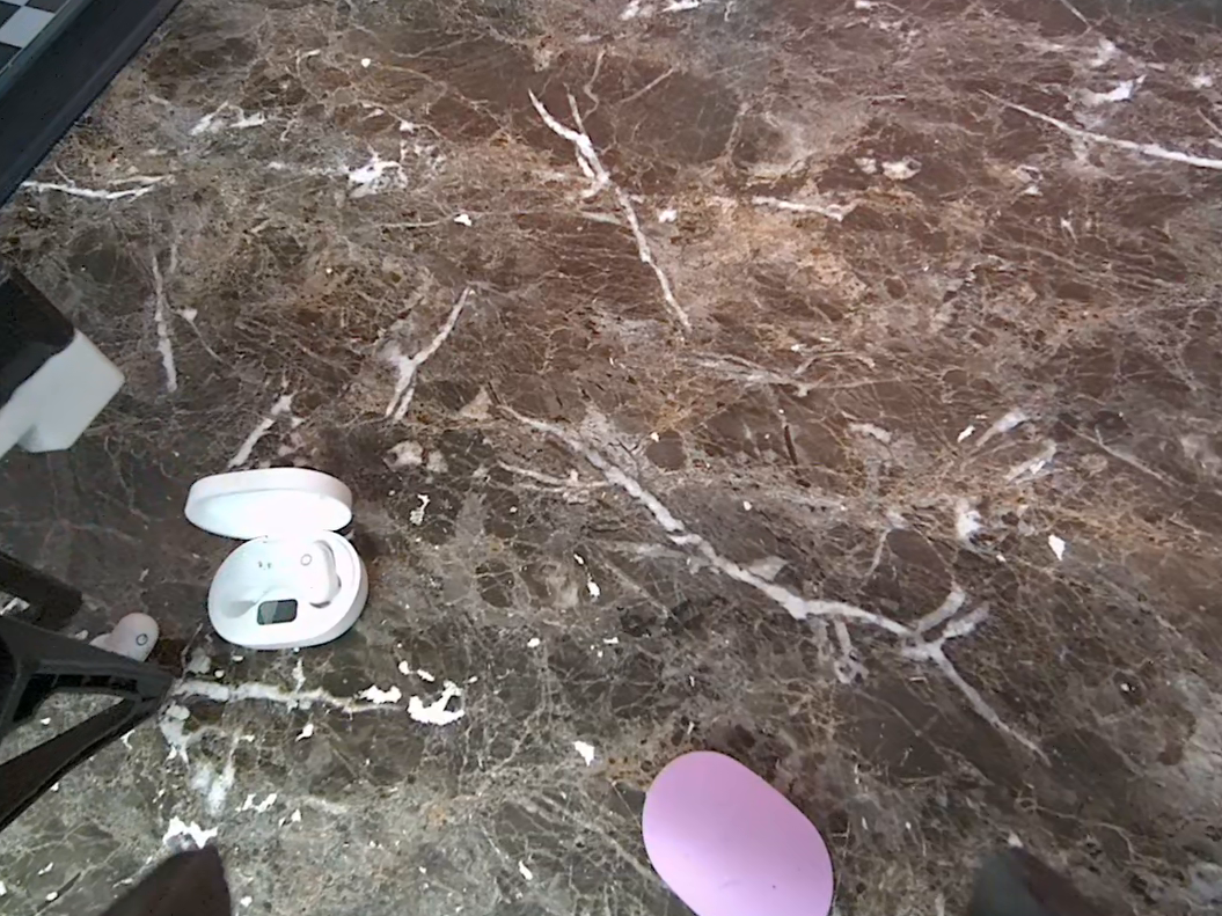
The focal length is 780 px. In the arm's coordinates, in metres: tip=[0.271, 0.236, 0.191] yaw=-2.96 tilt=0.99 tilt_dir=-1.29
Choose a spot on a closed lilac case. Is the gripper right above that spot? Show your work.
Closed lilac case: at (738, 852)
Where the gripper would land: (666, 913)
Offset right in the picture ≈ 0.024 m
Offset up in the picture ≈ 0.015 m
Picture right, in the arm's axes = (cos(yaw), sin(yaw)) = (cos(-2.96), sin(-2.96)) = (-0.984, -0.181)
Picture up, in the arm's axes = (-sin(yaw), cos(yaw)) = (0.181, -0.984)
Move = offset right × picture right + offset up × picture up = 0.024 × (-0.984, -0.181) + 0.015 × (0.181, -0.984) = (-0.021, -0.019) m
New position = tip + move = (0.271, 0.236) + (-0.021, -0.019) = (0.250, 0.217) m
Length of the move = √((-0.021)² + (-0.019)²) = 0.028 m
Lined up (within 0.02 m)? 0.028 ≥ 0.02, so no
